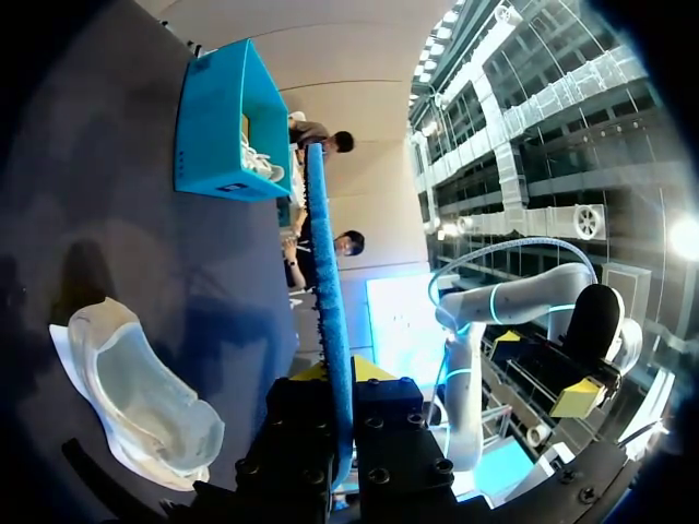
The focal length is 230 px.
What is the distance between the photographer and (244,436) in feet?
1.304

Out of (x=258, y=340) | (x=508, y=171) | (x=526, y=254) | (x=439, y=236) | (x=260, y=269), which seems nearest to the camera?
(x=258, y=340)

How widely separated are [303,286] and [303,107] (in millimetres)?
1850

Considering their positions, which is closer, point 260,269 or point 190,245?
point 190,245

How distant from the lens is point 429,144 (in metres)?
6.184

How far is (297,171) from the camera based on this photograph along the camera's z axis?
171.6 cm

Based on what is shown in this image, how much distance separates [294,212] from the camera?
70.52 inches

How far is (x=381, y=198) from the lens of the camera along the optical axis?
238.7cm

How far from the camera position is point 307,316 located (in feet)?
7.000

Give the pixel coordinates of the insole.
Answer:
(329,274)

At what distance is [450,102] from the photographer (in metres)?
4.569

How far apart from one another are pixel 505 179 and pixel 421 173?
324.9cm

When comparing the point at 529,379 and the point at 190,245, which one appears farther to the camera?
the point at 529,379

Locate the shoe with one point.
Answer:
(132, 394)

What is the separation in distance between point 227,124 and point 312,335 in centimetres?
208.6

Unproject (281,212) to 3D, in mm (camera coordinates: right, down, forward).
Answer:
(-554, -464, 1855)

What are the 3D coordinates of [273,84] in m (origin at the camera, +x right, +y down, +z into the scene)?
(-0.190, -0.472, 0.435)

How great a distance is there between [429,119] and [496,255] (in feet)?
14.668

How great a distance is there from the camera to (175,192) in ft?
0.991
